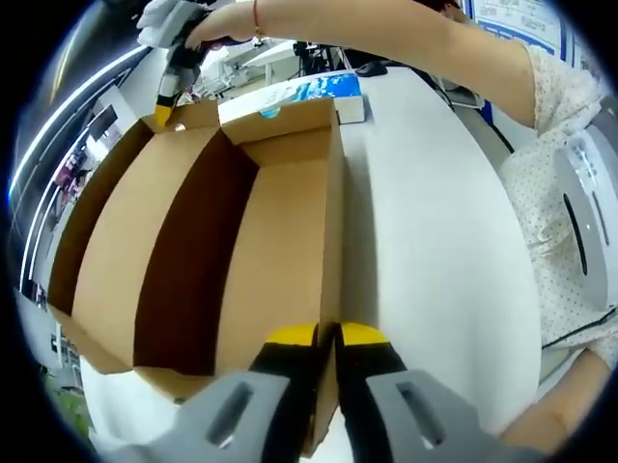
Input: the white tabletop seen at (435,242) further from lens than the cardboard shoe box seen at (240,242)
Output: Nope
Input: Does the blue-and-white packet seen at (309,88) appear deeper in the image than pixel (304,293)?
Output: Yep
Input: Which object has the greater depth, pixel (412,337) or pixel (433,118)? Answer in a sentence.
Output: Comparing pixel (412,337) with pixel (433,118), the object at greater depth is pixel (433,118).
Input: Give me the range from the camera to pixel (480,222). In cm, please. Answer in a sentence.
Output: The range from the camera to pixel (480,222) is 17.6 centimetres.
Input: Could you figure out which of pixel (183,341) and pixel (231,83) is farther away? Answer in a sentence.
Output: Between pixel (183,341) and pixel (231,83), the one lying at greater depth is pixel (231,83).
Input: What's the distance from my viewpoint to pixel (492,274), in cm? Answer in a sentence.
Output: From where the picture was taken, pixel (492,274) is about 14.7 centimetres away.
Input: How far is the cardboard shoe box seen at (240,242) from the blue-and-white packet seen at (309,88), in cm? Answer in a sentence.
Output: The distance of the cardboard shoe box seen at (240,242) from the blue-and-white packet seen at (309,88) is about 30.0 centimetres.
